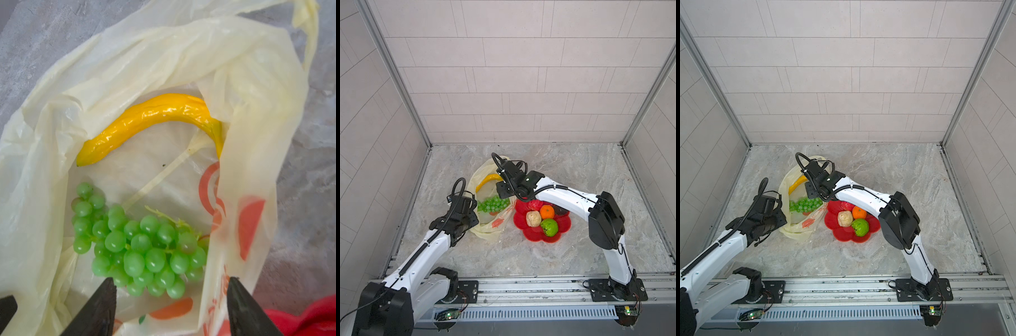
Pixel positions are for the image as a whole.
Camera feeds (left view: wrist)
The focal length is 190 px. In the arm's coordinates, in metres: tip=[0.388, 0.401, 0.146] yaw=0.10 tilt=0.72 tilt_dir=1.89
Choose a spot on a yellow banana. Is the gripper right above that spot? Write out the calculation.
Yellow banana: pixel (152, 123)
Spot straight below the gripper: (189, 258)
Gap right in the picture ≈ -0.045 m
Gap up in the picture ≈ 0.143 m
Picture right, in the arm's axes = (cos(yaw), sin(yaw)) = (cos(0.10), sin(0.10)) = (0.995, 0.100)
Picture up, in the arm's axes = (-sin(yaw), cos(yaw)) = (-0.100, 0.995)
Move = gap right × picture right + gap up × picture up = -0.045 × (0.995, 0.100) + 0.143 × (-0.100, 0.995) = (-0.059, 0.138) m
Goal = tip + move = (0.388, 0.401) + (-0.059, 0.138) = (0.329, 0.539) m
Length of the move = √((-0.059)² + 0.138²) = 0.150 m
Lined up (within 0.02 m)? 0.150 ≥ 0.02, so no
